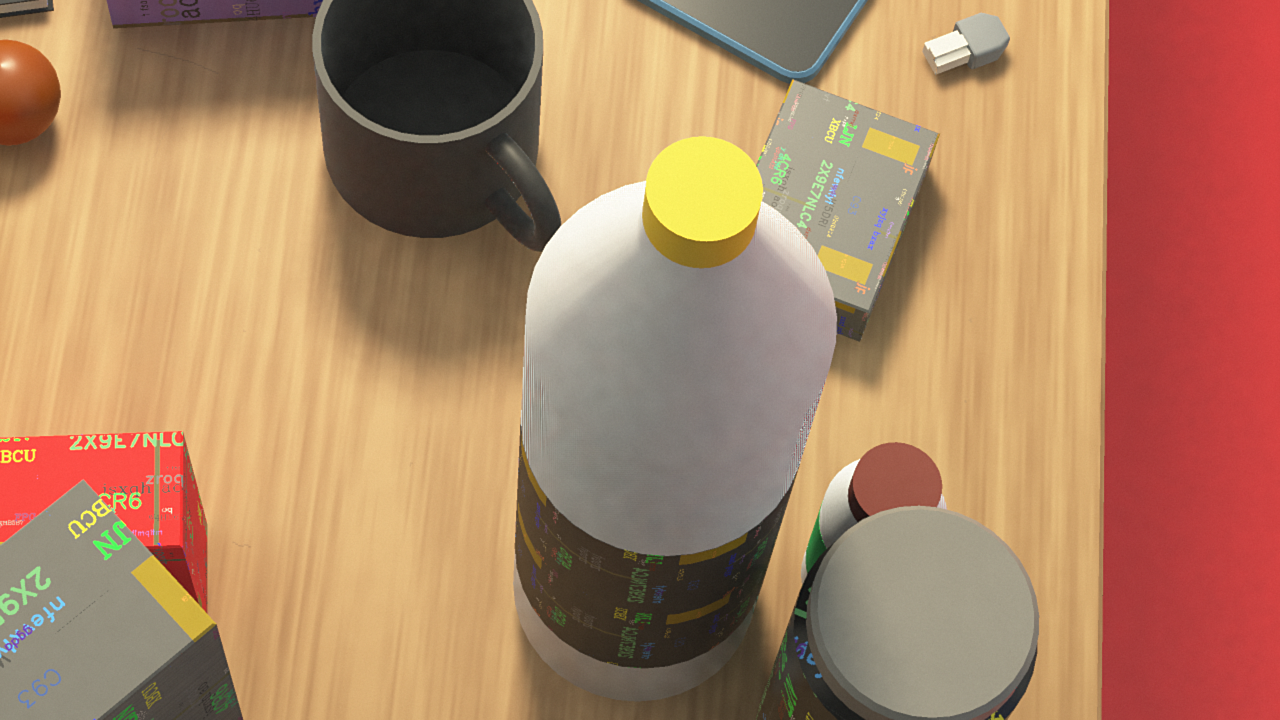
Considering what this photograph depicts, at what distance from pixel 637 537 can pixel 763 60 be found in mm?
310

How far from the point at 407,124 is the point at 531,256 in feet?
0.238

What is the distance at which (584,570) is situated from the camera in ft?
2.734

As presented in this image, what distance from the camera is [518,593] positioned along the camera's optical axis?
93.4cm

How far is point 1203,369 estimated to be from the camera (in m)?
1.691

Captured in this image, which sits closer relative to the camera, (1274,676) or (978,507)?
(978,507)

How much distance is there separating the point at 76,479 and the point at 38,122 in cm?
18.6

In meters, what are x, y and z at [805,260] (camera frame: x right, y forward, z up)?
(0.046, 0.739, 0.028)

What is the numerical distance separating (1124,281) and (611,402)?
1041 millimetres

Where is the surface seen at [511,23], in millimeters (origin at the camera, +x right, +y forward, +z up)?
(-48, 995, 126)

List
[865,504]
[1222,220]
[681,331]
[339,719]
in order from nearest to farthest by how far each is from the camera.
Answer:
1. [681,331]
2. [865,504]
3. [339,719]
4. [1222,220]

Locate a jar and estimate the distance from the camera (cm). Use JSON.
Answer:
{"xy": [908, 625], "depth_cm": 80.4}

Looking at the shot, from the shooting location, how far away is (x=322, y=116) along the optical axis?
981 millimetres

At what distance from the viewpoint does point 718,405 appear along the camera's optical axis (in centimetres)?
72.0

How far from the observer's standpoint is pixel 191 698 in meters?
0.818

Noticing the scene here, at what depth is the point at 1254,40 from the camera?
1.792 metres

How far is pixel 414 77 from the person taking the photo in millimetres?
1035

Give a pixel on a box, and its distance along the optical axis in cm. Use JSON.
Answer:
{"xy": [845, 189], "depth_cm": 100.0}

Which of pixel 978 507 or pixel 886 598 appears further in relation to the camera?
pixel 978 507
